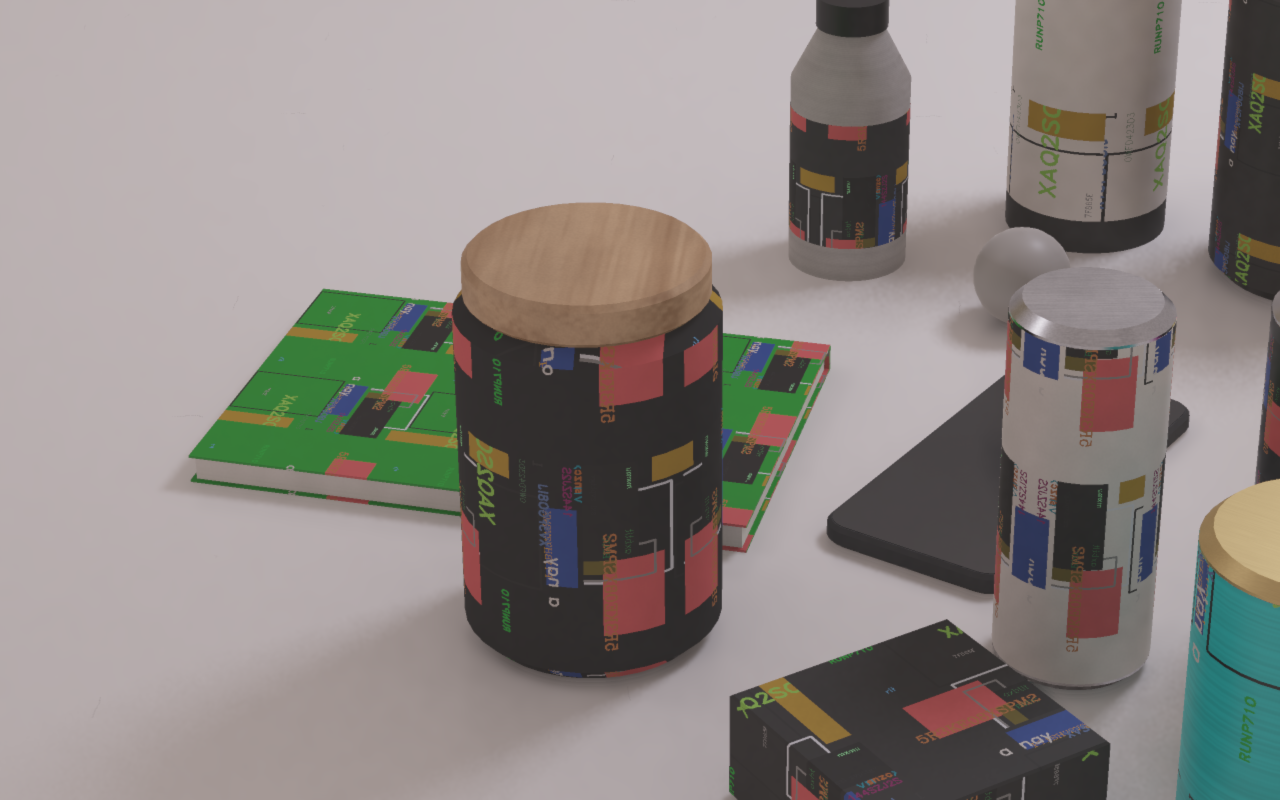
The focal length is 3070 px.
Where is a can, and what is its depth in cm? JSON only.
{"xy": [1082, 475], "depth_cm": 97.6}
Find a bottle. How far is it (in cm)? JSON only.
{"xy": [849, 146], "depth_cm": 126.3}
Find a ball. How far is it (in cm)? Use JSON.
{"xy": [1014, 265], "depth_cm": 123.1}
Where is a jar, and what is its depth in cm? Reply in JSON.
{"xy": [589, 438], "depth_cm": 97.8}
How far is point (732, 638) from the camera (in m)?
1.049
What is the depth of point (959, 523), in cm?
109.9
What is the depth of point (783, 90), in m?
1.477
